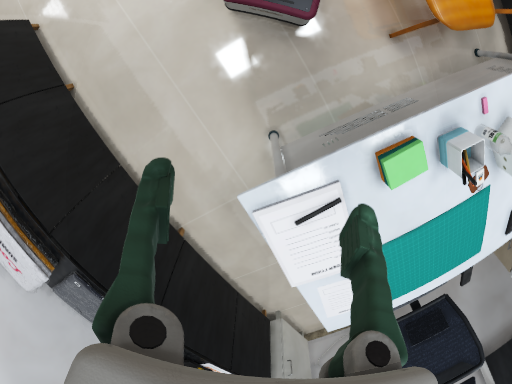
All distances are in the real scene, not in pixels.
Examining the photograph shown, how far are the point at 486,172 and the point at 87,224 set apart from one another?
1466 millimetres

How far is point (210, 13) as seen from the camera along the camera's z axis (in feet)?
3.025

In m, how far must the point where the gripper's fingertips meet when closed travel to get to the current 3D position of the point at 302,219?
0.427

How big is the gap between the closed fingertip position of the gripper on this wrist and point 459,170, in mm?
520

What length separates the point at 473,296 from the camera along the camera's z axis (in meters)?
1.433

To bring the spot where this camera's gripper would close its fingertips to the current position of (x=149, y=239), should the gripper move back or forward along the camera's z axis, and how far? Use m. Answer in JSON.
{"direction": "back", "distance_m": 0.056}

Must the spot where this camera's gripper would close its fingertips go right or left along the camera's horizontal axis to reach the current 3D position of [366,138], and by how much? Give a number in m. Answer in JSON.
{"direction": "right", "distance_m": 0.231}

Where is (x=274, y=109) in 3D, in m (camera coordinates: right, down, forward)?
(0.093, -0.414, 1.163)

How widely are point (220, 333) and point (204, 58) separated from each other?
59.95 inches

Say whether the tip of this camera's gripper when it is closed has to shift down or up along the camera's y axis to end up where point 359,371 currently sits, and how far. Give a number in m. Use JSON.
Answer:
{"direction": "down", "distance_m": 0.043}

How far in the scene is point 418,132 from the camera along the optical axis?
0.453 metres

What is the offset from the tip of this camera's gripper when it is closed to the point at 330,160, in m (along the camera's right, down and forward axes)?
(0.154, -0.073, 0.360)

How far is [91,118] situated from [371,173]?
1.468m

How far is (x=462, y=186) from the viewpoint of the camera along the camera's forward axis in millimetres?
516

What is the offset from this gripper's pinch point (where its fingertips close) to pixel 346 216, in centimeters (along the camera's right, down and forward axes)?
(21.3, 5.3, 41.6)

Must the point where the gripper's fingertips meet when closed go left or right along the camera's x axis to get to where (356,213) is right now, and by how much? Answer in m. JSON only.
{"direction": "right", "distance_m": 0.052}

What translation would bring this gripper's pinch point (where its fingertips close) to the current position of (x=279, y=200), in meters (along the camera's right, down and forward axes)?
(0.049, 0.013, 0.411)

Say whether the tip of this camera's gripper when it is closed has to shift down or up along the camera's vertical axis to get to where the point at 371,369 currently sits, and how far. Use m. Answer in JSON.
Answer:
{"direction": "down", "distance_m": 0.044}

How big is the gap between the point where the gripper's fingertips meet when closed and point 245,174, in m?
1.215

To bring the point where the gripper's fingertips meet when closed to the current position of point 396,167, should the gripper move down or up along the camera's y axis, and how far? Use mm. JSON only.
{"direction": "up", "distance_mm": 57}
